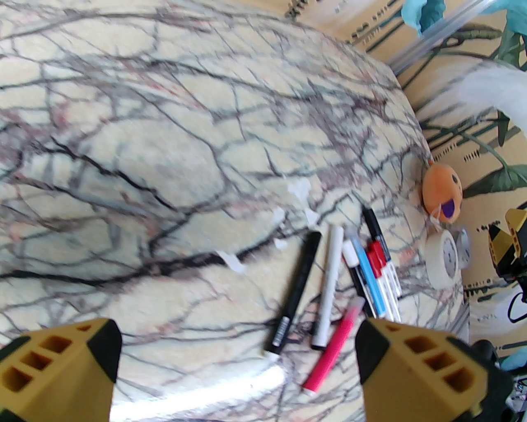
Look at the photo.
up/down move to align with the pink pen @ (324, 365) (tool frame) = 18.2cm down
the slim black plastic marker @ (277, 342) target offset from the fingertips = 4.4cm to the right; 13.8cm down; 8.3cm forward
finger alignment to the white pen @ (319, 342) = 9.1cm to the right; 15.7cm down
